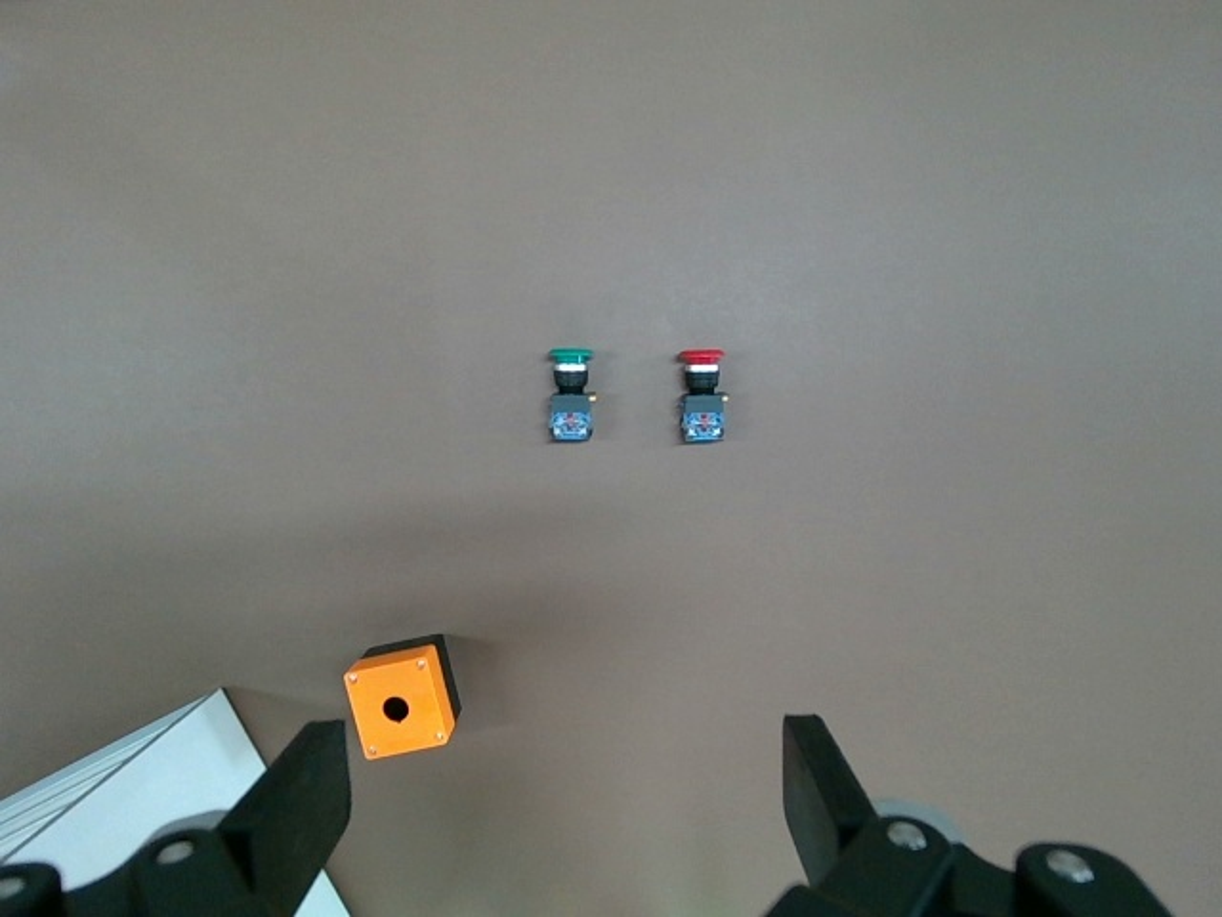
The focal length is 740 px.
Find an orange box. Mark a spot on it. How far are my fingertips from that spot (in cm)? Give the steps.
Where the fingertips would meet: pixel (566, 730), depth ≈ 16.4 cm
Orange box: pixel (401, 686), depth ≈ 61.6 cm
Forward = object depth − fingertip depth = 61.6 − 16.4 = 45.2 cm
Right of the fingertips ≈ -16.7 cm
Down from the fingertips ≈ 12.9 cm
Distance = √(forward² + right² + down²) = √(45.2² + (-16.7)² + 12.9²) = 49.9 cm
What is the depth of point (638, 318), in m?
0.643
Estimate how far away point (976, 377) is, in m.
0.648
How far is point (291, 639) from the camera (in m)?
0.672
